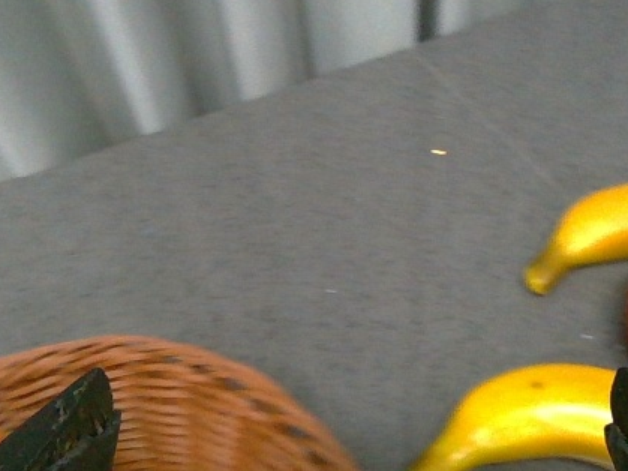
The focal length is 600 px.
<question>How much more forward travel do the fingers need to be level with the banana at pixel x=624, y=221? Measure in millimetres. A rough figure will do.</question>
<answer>200 millimeters</answer>
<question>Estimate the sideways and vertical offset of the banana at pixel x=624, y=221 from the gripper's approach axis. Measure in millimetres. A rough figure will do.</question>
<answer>163 millimeters right; 73 millimeters down</answer>
